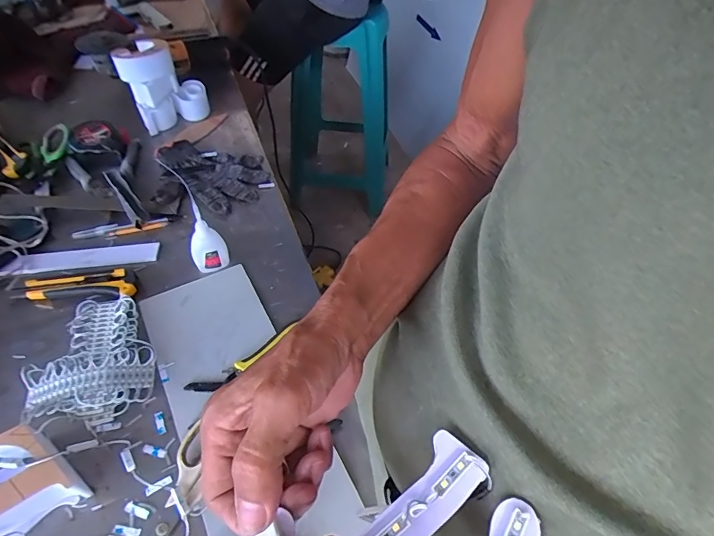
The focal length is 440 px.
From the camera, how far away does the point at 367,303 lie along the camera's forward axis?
0.288 m

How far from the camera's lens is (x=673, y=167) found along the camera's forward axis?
6.19 inches

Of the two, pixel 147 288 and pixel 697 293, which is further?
pixel 147 288

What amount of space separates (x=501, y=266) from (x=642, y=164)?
111 mm

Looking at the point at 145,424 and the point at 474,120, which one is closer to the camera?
the point at 474,120

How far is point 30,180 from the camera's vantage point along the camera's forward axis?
2.209ft

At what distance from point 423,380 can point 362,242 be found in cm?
11.0

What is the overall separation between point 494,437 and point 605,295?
8.9 cm

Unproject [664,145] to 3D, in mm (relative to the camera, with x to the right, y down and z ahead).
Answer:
(111, -45, 159)

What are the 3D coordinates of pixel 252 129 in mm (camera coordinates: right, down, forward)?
(-199, -266, 838)

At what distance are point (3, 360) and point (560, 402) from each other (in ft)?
1.930

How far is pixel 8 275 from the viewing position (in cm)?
57.6

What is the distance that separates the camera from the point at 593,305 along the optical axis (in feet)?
0.663

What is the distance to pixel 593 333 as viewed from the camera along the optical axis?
20.8cm

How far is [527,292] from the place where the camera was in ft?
0.825

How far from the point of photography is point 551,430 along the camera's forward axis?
223 millimetres

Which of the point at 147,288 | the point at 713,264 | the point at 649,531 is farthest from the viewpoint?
the point at 147,288

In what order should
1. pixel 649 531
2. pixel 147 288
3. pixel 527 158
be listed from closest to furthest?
pixel 649 531 → pixel 527 158 → pixel 147 288

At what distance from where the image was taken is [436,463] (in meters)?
0.233

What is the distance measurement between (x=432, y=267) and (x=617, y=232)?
0.558 feet

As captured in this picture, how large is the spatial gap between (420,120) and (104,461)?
5.903 feet

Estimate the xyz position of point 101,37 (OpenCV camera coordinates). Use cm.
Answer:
(-45.8, -41.3, 78.5)

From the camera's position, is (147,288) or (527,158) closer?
(527,158)
